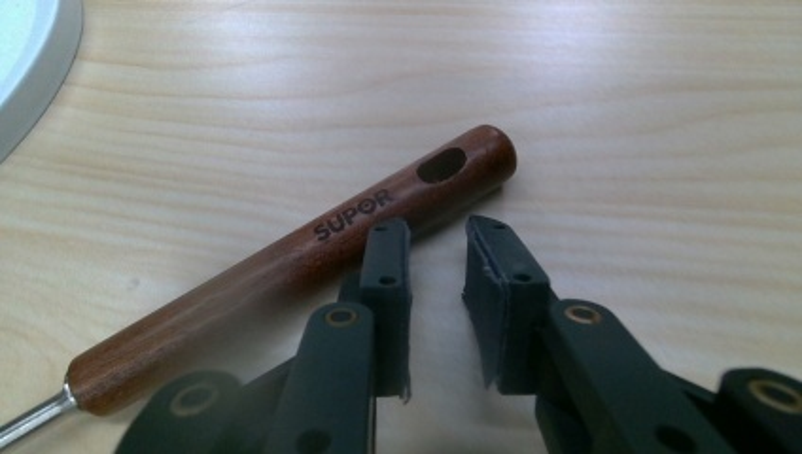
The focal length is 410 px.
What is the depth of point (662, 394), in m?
0.05
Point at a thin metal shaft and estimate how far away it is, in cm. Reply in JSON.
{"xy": [59, 403], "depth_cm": 10.9}
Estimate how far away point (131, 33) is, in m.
0.17
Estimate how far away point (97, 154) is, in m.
0.15
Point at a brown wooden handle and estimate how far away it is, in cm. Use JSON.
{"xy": [122, 367], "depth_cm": 10.0}
